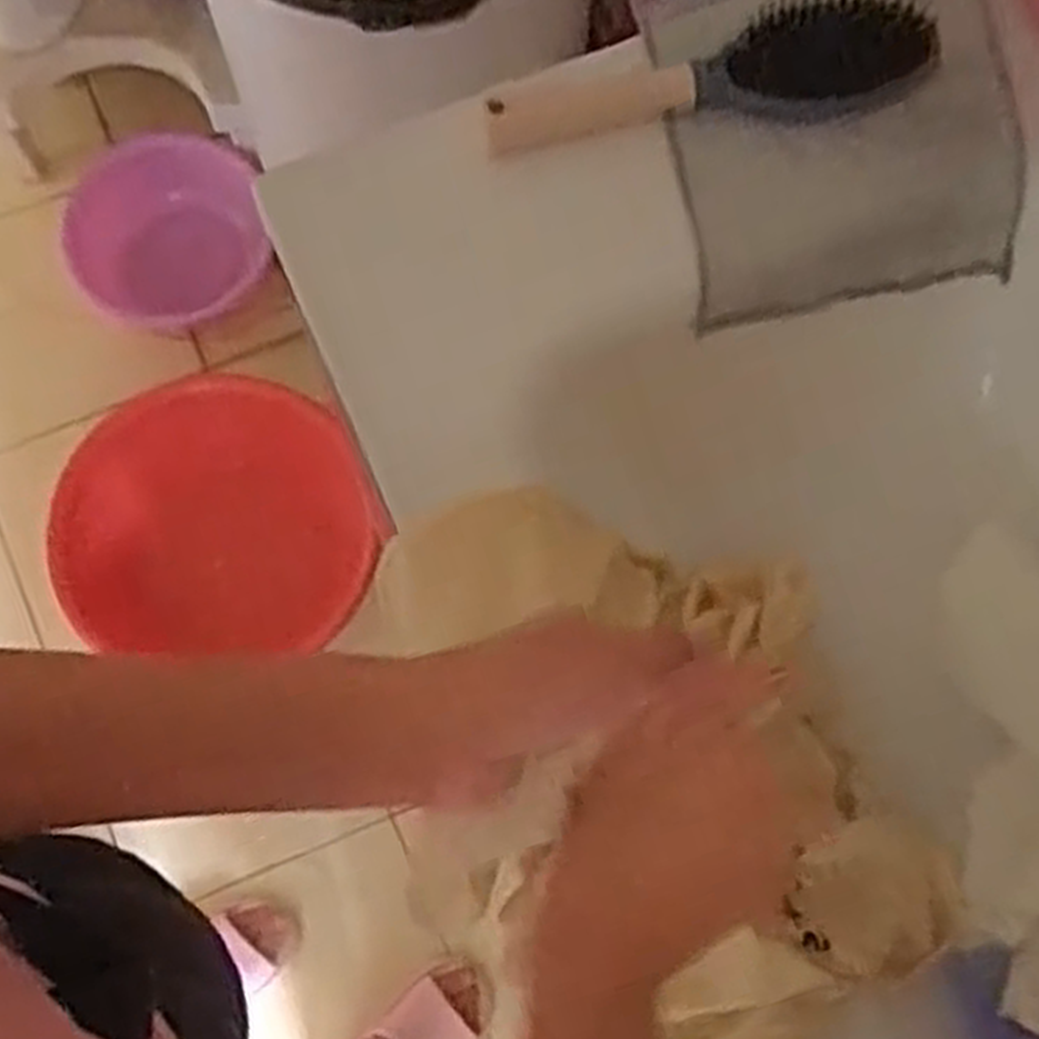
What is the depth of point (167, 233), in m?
1.399
